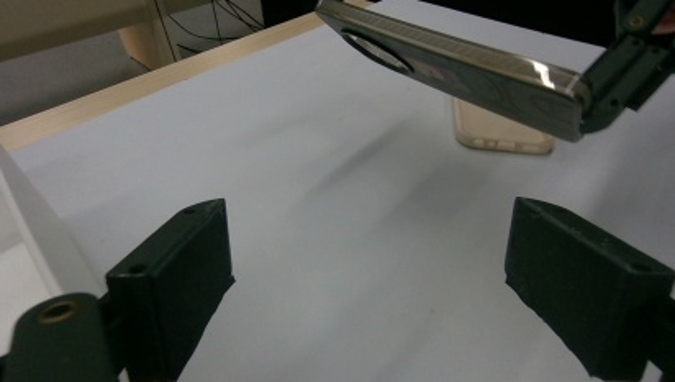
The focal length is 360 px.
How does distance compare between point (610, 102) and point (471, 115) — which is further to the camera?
point (471, 115)

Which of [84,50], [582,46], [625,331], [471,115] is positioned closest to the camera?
[625,331]

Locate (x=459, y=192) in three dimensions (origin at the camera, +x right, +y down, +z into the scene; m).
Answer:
(0.095, 0.001, 0.275)

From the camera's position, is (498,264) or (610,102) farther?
(498,264)

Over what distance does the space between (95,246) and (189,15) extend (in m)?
2.37

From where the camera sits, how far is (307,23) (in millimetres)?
574

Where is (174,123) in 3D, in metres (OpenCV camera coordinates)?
(-0.157, -0.065, 0.343)

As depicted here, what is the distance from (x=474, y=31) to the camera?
48.3 centimetres

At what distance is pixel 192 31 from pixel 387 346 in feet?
7.61

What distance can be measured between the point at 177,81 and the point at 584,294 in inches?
18.89

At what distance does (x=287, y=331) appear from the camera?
19.8 centimetres

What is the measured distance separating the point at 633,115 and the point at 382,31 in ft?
1.01

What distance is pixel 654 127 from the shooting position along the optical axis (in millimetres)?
333

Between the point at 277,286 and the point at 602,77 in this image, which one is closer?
the point at 602,77

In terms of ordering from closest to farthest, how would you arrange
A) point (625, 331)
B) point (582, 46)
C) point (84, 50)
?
point (625, 331)
point (582, 46)
point (84, 50)

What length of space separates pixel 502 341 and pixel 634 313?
147mm

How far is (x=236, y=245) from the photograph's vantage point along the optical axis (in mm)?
241

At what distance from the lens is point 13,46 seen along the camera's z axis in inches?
49.19

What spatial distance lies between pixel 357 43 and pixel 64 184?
25.3cm

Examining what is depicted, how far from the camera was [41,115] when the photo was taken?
400mm

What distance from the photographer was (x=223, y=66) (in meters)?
0.43

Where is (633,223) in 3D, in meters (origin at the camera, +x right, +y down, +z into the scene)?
(0.213, 0.024, 0.252)

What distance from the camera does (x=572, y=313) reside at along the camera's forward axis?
0.08m
